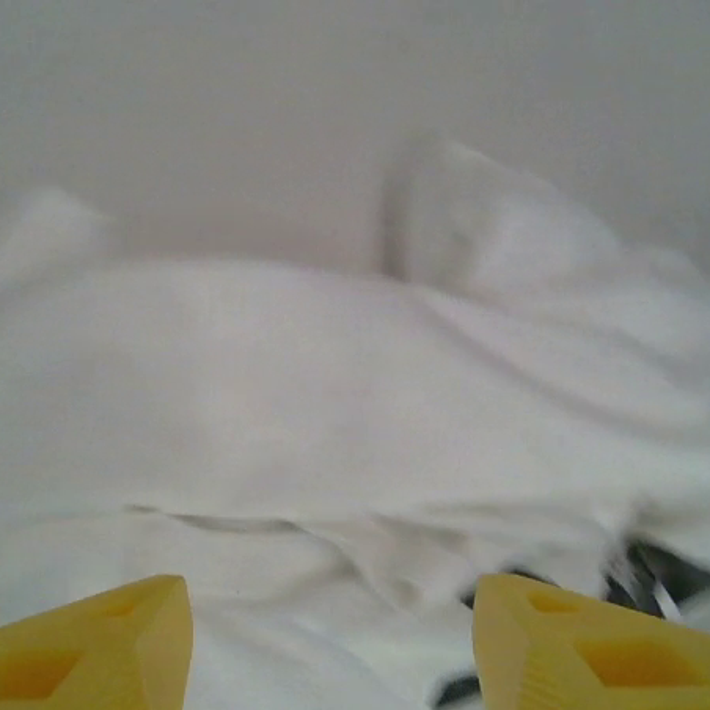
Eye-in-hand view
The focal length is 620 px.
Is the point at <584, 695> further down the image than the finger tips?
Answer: Yes.
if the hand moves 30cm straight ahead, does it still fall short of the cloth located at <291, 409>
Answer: No.
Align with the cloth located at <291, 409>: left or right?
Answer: Looks like left.
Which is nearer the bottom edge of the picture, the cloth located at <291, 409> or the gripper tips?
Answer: The gripper tips are closer to the bottom edge than the cloth located at <291, 409>.
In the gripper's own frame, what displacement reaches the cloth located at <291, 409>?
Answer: The gripper should go 1.4cm left, 4.0cm down and 13.6cm forward.
